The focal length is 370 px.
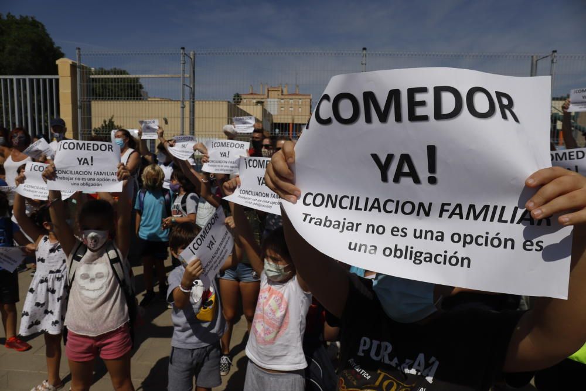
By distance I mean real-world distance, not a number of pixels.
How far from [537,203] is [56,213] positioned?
282cm

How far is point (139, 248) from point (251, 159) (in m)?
4.92

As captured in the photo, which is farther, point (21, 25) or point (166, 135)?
point (21, 25)

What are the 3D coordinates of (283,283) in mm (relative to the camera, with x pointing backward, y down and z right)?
(-2332, 551, -57)

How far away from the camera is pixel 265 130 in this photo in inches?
270

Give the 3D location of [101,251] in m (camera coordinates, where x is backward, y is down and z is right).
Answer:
(-2.57, 0.39, -1.33)

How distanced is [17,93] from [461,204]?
1114cm

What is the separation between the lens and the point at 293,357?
219 cm

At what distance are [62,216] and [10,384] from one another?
5.81ft

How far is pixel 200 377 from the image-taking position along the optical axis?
2584 mm

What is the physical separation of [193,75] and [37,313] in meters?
5.33

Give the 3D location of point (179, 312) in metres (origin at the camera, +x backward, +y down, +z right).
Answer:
(-2.52, 0.79, -0.77)

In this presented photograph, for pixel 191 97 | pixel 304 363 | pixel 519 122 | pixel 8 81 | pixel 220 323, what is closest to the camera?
pixel 519 122

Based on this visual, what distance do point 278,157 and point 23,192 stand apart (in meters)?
2.68

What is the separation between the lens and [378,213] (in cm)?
111

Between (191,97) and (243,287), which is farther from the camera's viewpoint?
(191,97)

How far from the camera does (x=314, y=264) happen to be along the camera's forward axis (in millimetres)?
1342

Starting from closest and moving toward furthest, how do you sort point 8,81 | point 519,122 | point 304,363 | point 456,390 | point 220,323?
1. point 519,122
2. point 456,390
3. point 304,363
4. point 220,323
5. point 8,81

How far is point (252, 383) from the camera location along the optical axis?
224 centimetres

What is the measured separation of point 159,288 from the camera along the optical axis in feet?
17.3

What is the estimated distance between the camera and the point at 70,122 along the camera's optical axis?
8.61 m

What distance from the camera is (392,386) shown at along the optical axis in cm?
120

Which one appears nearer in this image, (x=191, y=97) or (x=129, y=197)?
(x=129, y=197)
